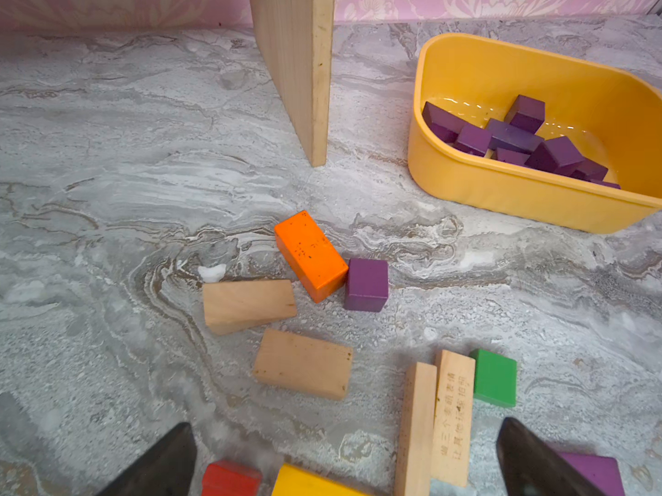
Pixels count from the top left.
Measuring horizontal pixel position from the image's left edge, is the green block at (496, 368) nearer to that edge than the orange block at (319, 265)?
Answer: no
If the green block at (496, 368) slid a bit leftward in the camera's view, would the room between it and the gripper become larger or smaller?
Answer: smaller
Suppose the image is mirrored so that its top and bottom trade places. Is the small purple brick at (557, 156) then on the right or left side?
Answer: right
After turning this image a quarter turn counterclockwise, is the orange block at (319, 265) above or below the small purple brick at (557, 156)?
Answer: below
